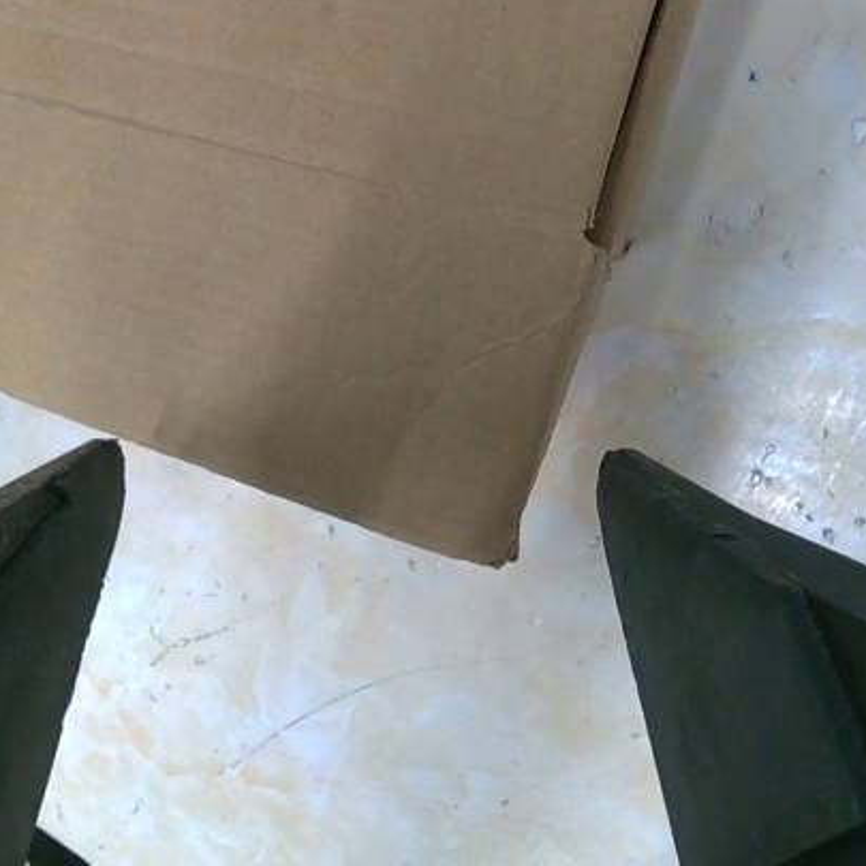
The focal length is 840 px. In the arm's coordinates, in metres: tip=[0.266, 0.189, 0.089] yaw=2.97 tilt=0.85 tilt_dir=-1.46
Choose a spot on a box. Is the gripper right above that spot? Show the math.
Box: at (208, 144)
Spot straight below the gripper: (351, 473)
Error right in the picture: about -0.028 m
Error up in the picture: about 0.059 m
Picture right, in the arm's axes = (cos(yaw), sin(yaw)) = (cos(2.97), sin(2.97)) = (-0.985, 0.171)
Picture up, in the arm's axes = (-sin(yaw), cos(yaw)) = (-0.171, -0.985)
Move = error right * picture right + error up * picture up = -0.028 * (-0.985, 0.171) + 0.059 * (-0.171, -0.985) = (0.017, -0.063) m
New position = tip + move = (0.266, 0.189) + (0.017, -0.063) = (0.283, 0.126) m
Distance to move = sqrt(0.017^2 + (-0.063)^2) = 0.065 m
Lined up (within 0.02 m)? 0.065 >= 0.02, so no
